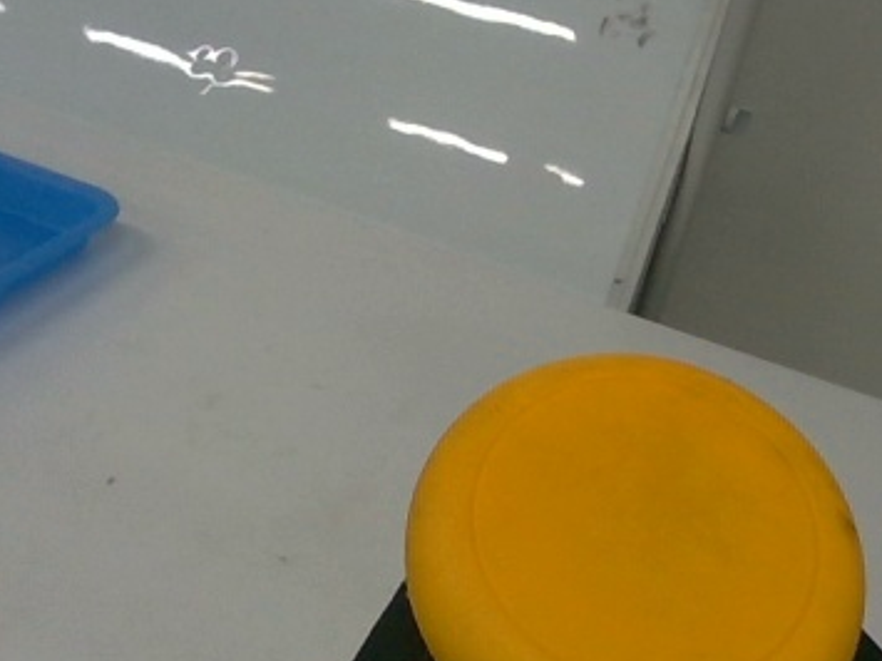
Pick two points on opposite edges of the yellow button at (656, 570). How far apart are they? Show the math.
Actual size ≈ 3.5 cm
Opposite edges: (408, 570), (860, 570)
Size in the image = 860 − 408 = 452 px
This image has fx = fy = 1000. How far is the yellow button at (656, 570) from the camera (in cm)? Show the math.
Depth = focal length × actual size / size in the image = 1000 × 3.5 / 452 = 7.7 cm
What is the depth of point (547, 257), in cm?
76.6
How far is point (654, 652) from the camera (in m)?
0.07
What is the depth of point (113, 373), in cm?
57.5
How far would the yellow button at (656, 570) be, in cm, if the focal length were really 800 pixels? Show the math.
Depth = focal length × actual size / size in the image = 800 × 3.5 / 452 = 6.2 cm
